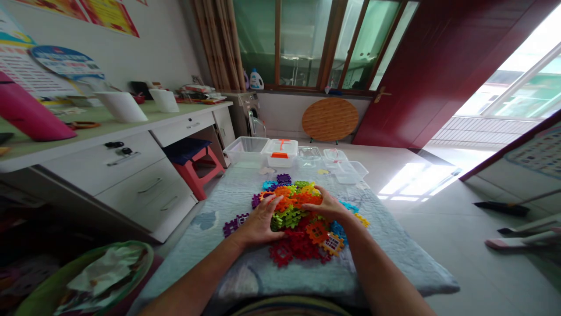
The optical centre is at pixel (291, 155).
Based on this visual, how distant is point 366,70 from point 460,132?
2.777 meters

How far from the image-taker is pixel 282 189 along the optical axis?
44.5 cm

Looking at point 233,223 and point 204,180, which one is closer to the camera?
point 233,223

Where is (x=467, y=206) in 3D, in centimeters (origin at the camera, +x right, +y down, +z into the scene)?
(166.7, 63.7, 128.9)

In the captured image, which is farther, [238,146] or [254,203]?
[238,146]

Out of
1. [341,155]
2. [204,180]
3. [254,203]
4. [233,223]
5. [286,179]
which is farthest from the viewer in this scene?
[204,180]

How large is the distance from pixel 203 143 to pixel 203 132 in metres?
0.133

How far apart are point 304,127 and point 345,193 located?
1.796 meters

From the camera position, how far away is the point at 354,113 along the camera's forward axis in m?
1.938

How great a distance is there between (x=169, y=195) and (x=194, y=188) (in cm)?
22.6

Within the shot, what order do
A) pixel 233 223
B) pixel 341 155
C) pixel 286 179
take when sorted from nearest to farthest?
1. pixel 233 223
2. pixel 286 179
3. pixel 341 155

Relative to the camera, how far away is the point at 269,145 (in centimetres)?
64.6

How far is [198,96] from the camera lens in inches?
40.60

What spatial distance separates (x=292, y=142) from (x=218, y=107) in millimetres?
802

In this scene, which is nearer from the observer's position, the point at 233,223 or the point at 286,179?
the point at 233,223

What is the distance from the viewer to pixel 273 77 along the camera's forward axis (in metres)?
1.814

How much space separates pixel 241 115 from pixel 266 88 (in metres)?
0.860

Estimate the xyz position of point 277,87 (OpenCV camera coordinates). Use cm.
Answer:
(-21.4, -130.8, 195.5)

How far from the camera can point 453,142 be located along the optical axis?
305.9 cm

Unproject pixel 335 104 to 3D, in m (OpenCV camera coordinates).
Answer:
(0.598, -0.937, 1.881)

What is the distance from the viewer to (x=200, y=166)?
130.8cm

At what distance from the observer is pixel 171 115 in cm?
69.0

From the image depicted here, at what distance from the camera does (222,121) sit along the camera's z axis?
115.9 centimetres
